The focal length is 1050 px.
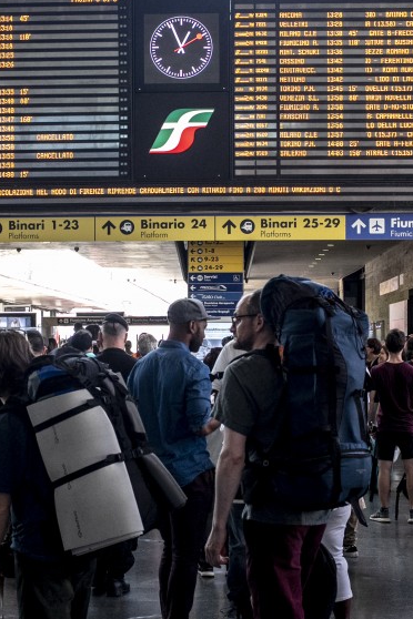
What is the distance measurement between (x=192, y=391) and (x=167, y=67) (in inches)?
319

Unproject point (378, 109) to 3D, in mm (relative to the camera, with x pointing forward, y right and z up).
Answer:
(12611, 2049, 2388)

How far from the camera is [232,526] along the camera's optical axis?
529 centimetres

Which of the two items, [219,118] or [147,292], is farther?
[147,292]

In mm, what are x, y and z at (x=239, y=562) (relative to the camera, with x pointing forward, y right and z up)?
(4962, 157, -1217)

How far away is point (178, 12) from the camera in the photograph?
12.8 metres

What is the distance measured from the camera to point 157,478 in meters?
4.10

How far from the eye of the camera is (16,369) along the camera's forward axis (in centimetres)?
384

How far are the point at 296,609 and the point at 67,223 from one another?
980cm

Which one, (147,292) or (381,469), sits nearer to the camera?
(381,469)

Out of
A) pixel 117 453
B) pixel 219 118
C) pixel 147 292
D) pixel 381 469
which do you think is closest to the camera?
pixel 117 453

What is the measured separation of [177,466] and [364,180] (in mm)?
7896

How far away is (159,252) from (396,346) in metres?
11.5

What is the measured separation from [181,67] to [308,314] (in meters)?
9.47

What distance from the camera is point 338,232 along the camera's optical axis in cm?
1284

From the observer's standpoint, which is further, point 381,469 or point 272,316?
point 381,469

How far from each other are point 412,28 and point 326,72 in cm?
116

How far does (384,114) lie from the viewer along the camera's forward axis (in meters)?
12.6

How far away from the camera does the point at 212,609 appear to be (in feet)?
20.8

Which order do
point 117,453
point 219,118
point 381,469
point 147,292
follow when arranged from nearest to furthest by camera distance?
point 117,453 → point 381,469 → point 219,118 → point 147,292

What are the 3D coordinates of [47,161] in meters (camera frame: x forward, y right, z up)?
(12.80, -1.93, 1.79)

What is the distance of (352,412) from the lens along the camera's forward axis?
3900 millimetres

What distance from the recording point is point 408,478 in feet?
31.1
